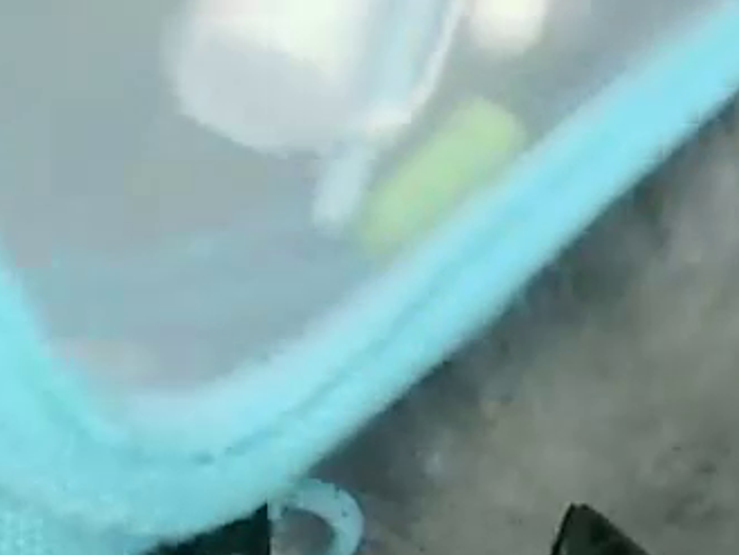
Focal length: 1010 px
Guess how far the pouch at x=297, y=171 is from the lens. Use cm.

17.0

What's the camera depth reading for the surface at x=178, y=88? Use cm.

17.0

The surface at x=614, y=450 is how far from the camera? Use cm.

16.9

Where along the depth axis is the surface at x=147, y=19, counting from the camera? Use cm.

17.2

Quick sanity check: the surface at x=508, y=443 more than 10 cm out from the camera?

Yes

